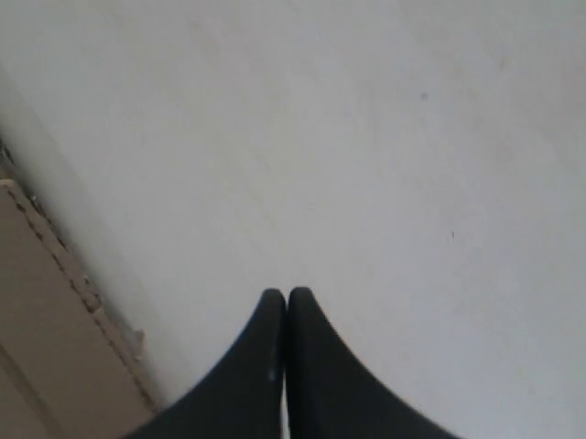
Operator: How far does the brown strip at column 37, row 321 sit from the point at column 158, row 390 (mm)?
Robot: About 92mm.
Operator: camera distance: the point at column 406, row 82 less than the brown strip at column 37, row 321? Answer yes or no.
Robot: No.
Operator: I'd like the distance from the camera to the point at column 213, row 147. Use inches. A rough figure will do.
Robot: About 11in.
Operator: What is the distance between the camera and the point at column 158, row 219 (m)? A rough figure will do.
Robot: About 0.27m.
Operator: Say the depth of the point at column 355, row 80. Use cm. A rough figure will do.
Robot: About 27cm.
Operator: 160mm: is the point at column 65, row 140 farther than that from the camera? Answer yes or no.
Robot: Yes.
